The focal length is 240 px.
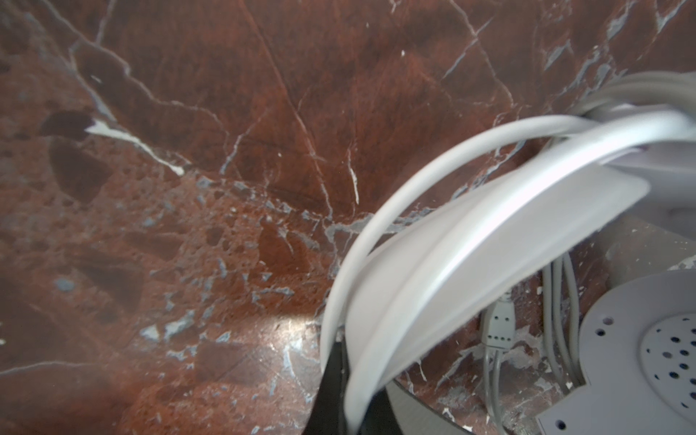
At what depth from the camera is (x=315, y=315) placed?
107mm

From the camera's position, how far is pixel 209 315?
0.315 ft

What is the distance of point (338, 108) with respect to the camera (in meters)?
0.09

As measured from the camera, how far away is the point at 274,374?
0.358ft

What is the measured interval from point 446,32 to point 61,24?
120 millimetres

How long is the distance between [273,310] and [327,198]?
0.05m

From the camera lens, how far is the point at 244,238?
0.302 ft

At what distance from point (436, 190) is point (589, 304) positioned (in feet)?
0.45

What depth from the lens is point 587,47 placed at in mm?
109

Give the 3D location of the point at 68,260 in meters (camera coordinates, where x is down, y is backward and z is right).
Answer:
(0.013, -0.080, -0.092)

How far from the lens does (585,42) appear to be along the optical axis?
0.11 metres

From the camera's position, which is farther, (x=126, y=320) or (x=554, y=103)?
(x=554, y=103)

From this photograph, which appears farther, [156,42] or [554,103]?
[554,103]

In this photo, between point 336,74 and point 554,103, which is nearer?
point 336,74

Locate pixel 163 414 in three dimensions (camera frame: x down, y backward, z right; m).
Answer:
(0.077, -0.101, -0.076)

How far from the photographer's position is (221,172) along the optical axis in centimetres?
8.5

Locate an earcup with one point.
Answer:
[640,339]
